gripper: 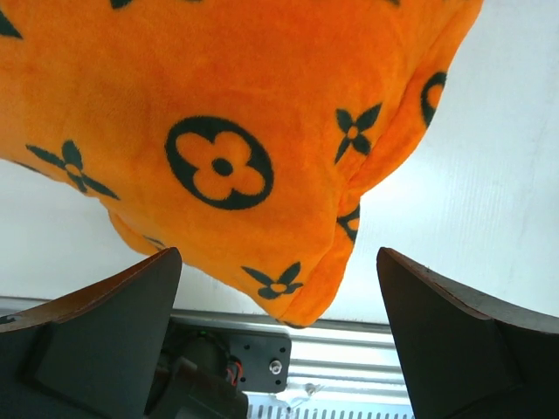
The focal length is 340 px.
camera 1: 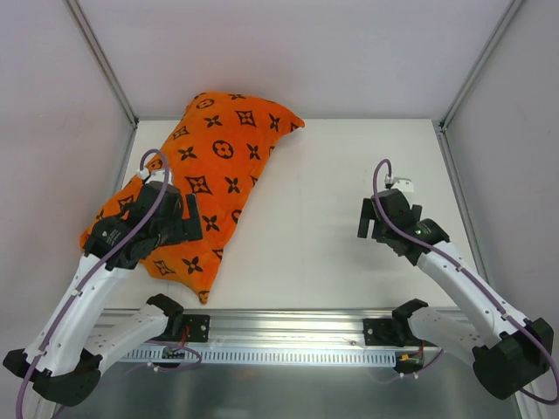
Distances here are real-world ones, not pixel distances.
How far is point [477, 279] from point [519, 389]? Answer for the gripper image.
Around 382 millimetres.
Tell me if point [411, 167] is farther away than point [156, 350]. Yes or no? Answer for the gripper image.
Yes.
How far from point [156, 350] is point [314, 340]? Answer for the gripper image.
Around 303 millimetres.
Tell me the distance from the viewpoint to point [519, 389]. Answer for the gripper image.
Around 62 millimetres.
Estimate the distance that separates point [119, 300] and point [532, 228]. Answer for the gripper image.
Around 443 millimetres.
